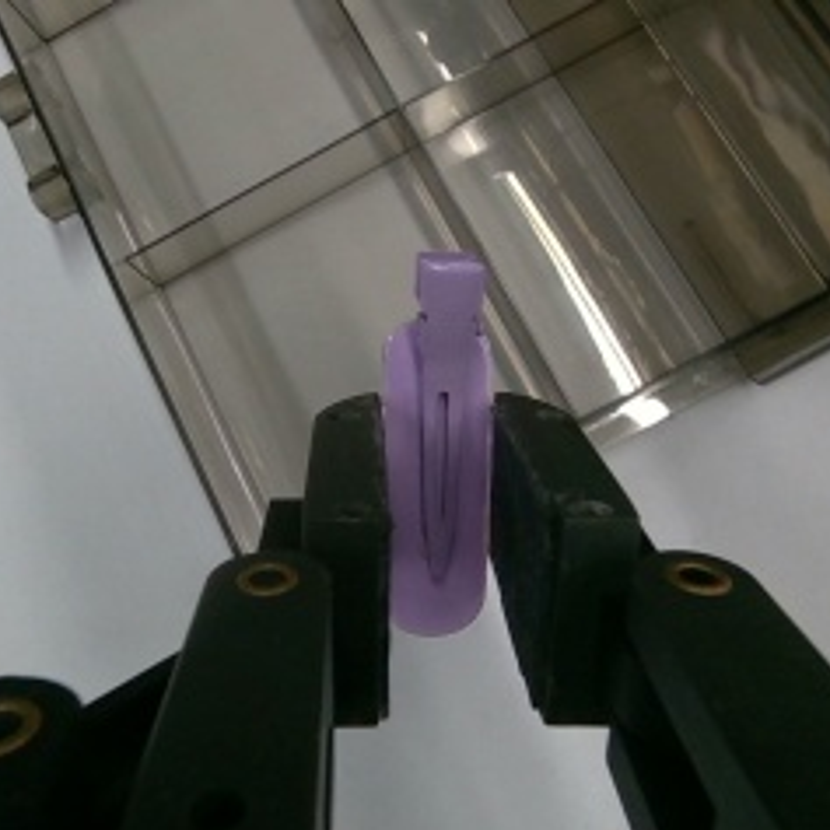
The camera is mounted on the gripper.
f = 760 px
Set the gripper width for the purple hair clip at pixel (436,509): how wide is it? (in centimeters)
1.3
how long is the purple hair clip at pixel (436,509)
(in centimeters)
4.7
